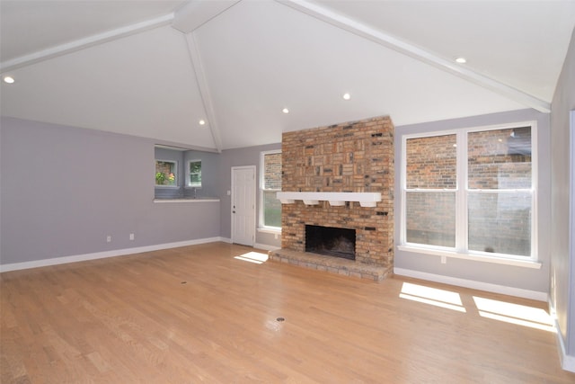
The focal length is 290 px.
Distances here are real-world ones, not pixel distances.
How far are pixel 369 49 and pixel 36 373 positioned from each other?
4.50m

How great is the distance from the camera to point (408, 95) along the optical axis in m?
4.08

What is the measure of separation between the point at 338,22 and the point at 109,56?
331 cm

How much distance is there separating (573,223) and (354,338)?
199 centimetres

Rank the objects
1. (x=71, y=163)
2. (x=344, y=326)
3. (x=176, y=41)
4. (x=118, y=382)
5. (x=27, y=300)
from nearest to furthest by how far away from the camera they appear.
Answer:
(x=118, y=382) < (x=344, y=326) < (x=27, y=300) < (x=176, y=41) < (x=71, y=163)

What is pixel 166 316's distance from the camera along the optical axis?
10.3ft

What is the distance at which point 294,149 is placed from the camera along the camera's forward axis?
19.0ft

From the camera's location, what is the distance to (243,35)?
13.0 feet

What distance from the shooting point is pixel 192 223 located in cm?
719

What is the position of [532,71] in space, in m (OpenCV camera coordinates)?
(2.39, -1.18, 2.80)

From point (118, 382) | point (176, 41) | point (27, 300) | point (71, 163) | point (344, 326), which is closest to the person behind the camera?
point (118, 382)

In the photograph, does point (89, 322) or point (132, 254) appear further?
point (132, 254)

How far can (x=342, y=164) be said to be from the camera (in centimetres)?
512

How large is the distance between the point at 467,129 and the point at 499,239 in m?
1.63

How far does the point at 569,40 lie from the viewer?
86.8 inches

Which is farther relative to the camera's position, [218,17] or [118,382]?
[218,17]

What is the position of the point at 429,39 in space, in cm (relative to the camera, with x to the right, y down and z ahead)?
(141, -152, 284)

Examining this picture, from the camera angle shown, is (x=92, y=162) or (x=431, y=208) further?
(x=92, y=162)

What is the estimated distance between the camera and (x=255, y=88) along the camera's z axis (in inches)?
195

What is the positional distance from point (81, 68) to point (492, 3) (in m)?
5.06

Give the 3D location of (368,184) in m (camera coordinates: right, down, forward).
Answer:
(1.37, -0.12, 4.83)

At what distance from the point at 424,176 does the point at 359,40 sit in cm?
237

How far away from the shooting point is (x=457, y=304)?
11.6ft
